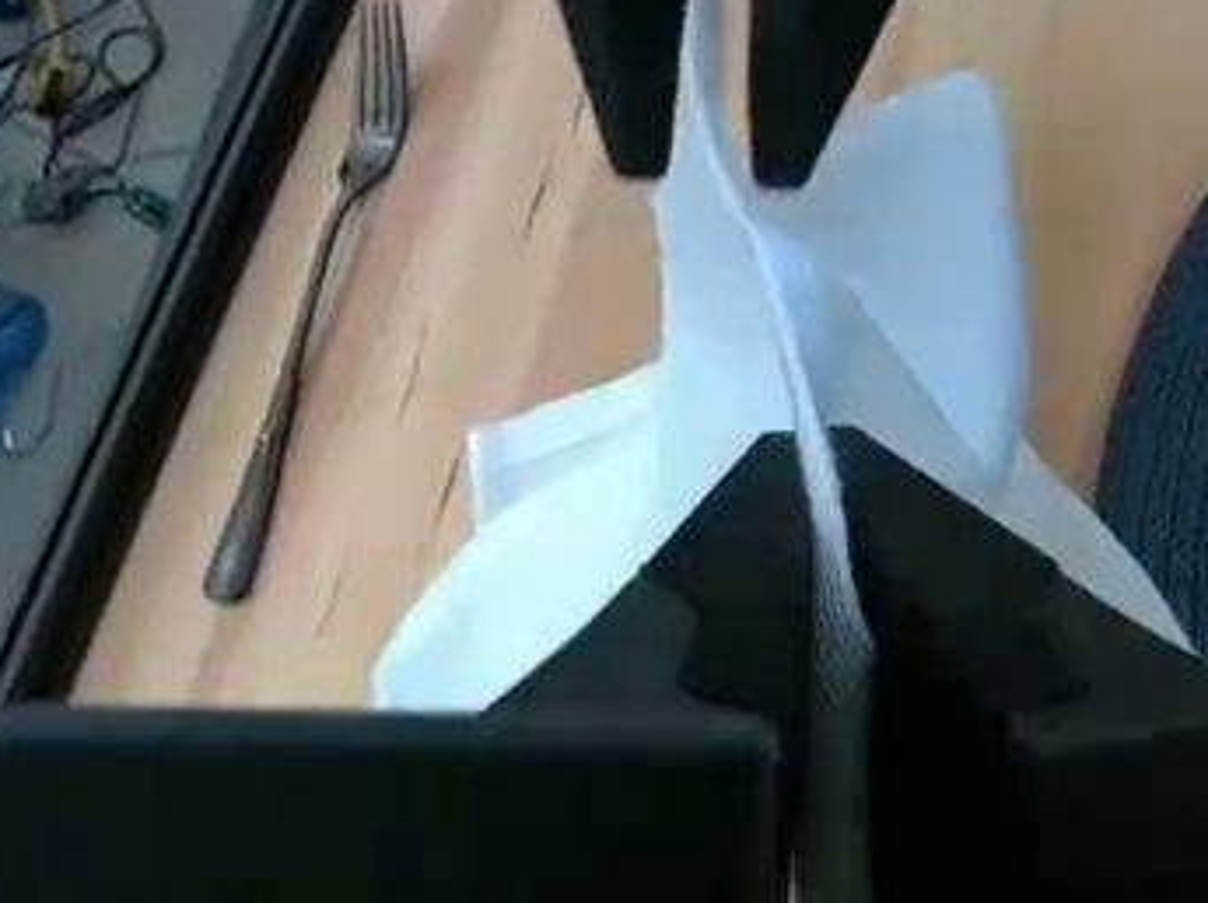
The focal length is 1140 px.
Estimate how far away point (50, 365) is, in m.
1.834
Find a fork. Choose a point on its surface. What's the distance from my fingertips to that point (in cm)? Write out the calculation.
Where the fingertips would meet: at (818, 485), depth ~ 11.0 cm
Fork: at (379, 89), depth ~ 40.3 cm
Ahead = object depth - fingertip depth = 40.3 - 11.0 = 29.3 cm
Right of the fingertips ~ -12.8 cm
Down from the fingertips ~ -8.9 cm
Straight-line distance = sqrt(ahead**2 + right**2 + down**2) = sqrt(29.3**2 + (-12.8)**2 + (-8.9)**2) = 33.2 cm
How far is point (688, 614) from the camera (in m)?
0.068
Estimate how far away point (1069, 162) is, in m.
0.273
